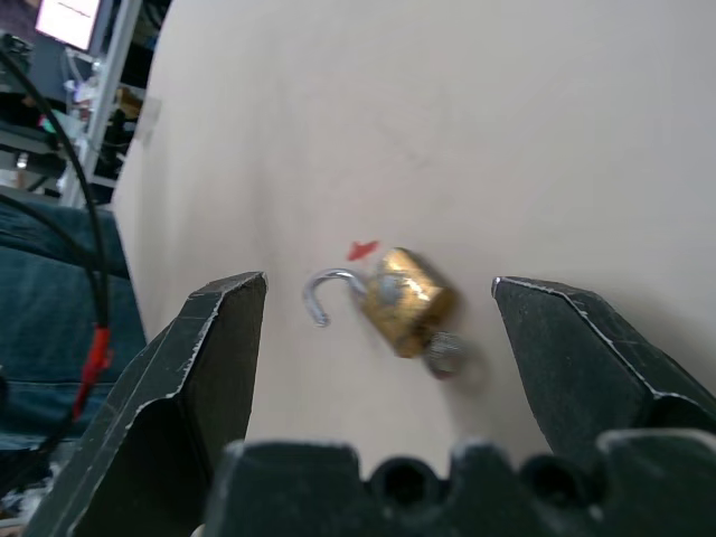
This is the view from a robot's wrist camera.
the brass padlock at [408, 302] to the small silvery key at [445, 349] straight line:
15 mm.
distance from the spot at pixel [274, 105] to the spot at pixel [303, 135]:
44 mm.
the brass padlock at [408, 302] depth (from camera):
116 mm.
